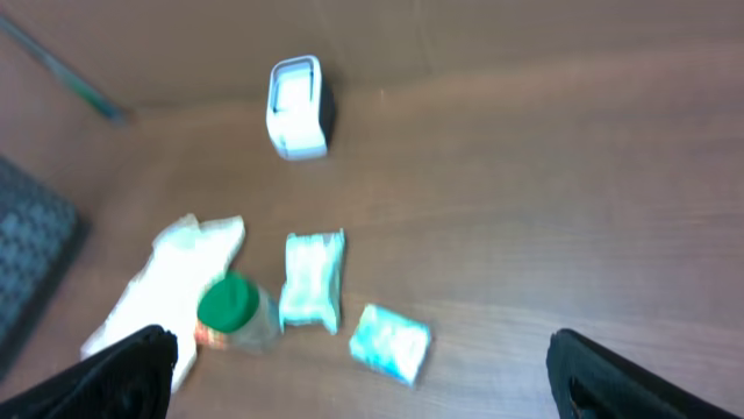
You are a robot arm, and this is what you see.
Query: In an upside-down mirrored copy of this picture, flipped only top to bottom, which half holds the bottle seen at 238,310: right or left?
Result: Left
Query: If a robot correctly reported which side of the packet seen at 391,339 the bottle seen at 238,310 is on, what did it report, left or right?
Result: Left
